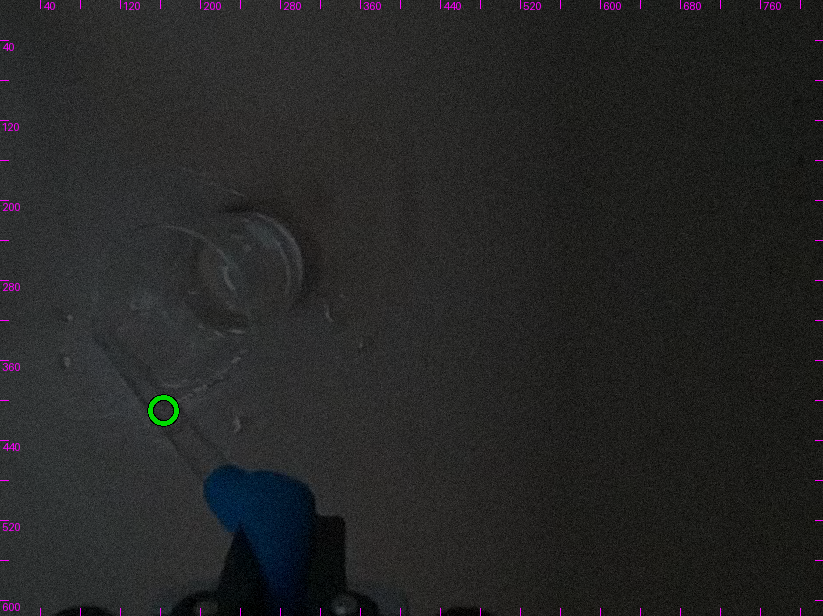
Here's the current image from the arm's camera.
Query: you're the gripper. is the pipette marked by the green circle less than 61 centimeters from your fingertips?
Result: Yes
